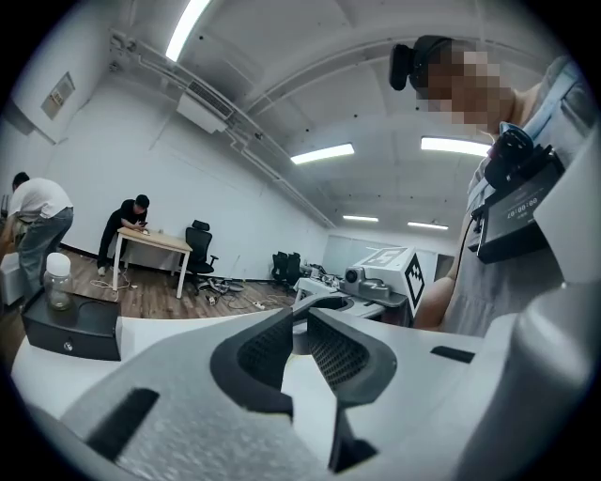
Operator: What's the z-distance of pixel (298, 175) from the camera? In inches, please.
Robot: 165.6 in
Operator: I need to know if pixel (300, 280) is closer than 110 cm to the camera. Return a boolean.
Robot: false
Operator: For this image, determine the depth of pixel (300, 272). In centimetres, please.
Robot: 457.5 cm
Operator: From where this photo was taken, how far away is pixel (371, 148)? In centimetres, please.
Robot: 257.6 cm
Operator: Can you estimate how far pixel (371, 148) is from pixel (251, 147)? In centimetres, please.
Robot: 271.7 cm
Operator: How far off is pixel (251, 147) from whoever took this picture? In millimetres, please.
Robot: 2875 mm
